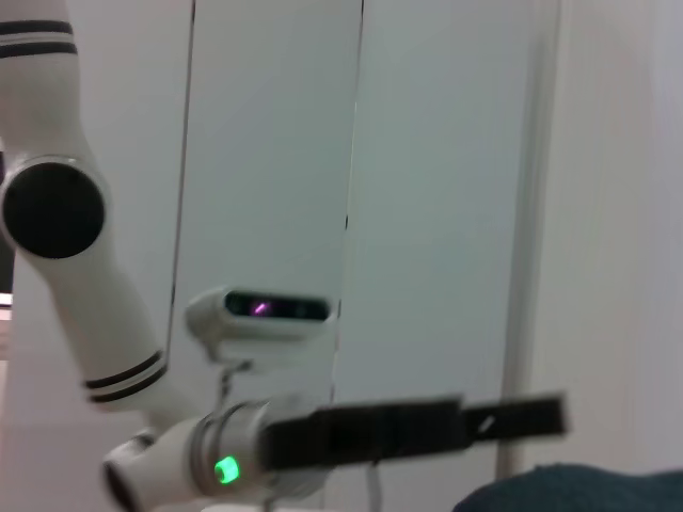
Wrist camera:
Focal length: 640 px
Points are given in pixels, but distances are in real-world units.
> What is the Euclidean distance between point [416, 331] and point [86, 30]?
0.90 metres
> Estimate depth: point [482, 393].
1.33 metres
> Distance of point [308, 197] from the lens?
1.35 metres
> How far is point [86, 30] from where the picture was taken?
1.30 metres
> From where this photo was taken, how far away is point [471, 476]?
1.32 metres
